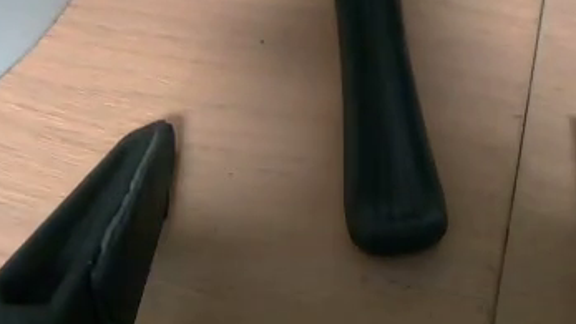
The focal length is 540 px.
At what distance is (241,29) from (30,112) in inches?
2.32

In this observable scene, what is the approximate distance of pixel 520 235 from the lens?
0.12 m

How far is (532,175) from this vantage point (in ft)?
0.42

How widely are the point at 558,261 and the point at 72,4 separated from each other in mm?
145

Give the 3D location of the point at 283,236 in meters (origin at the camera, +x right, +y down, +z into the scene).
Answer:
(-0.001, 0.018, 0.132)

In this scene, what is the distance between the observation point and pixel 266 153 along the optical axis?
138 mm

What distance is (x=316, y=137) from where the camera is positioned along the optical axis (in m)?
0.14

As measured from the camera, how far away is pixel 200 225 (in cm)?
13.5

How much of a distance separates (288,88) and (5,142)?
0.240 ft

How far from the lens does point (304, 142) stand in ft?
0.45

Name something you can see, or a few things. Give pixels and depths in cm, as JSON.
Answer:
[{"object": "black utensil handle", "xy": [377, 58], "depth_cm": 13.4}]

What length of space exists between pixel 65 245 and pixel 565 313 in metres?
0.10

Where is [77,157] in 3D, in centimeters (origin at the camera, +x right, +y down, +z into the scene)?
(-5.3, -0.1, 14.2)

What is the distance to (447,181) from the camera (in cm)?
13.1

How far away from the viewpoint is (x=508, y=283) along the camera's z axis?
0.403 feet
